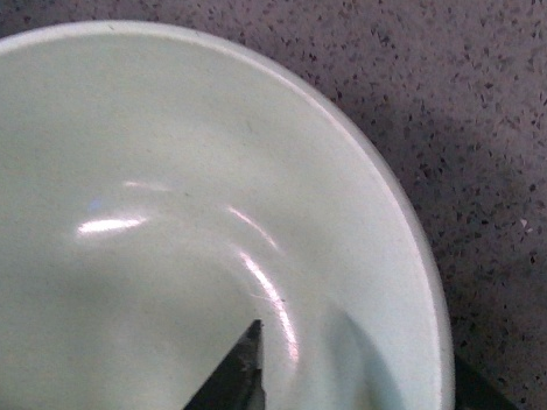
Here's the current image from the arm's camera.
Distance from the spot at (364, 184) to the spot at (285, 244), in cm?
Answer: approx. 4.2 cm
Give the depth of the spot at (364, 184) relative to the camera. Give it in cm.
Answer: approx. 7.9 cm
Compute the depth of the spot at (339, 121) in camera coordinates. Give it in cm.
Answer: approx. 7.8 cm
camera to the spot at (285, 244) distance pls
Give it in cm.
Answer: approx. 11.8 cm
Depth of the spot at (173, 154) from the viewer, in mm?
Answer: approx. 116 mm
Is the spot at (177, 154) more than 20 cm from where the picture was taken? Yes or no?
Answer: no
